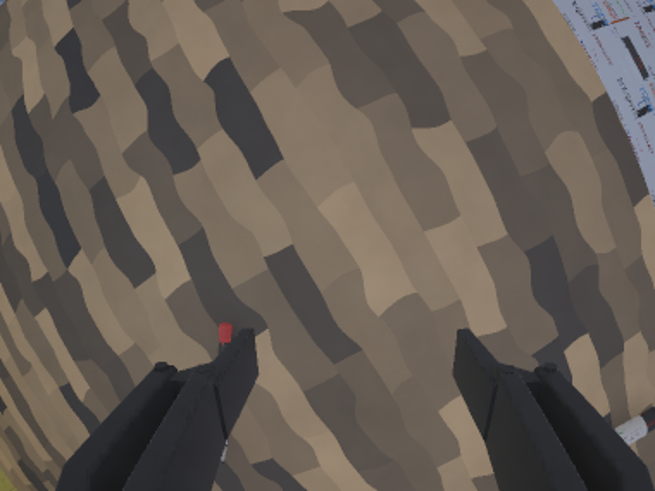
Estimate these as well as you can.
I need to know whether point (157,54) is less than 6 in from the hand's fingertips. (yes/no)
no
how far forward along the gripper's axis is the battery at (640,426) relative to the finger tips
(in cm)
7.1 cm
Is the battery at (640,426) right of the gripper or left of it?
right
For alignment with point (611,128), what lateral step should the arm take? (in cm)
right by 18.9 cm
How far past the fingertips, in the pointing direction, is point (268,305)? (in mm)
104 mm
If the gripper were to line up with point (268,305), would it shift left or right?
left
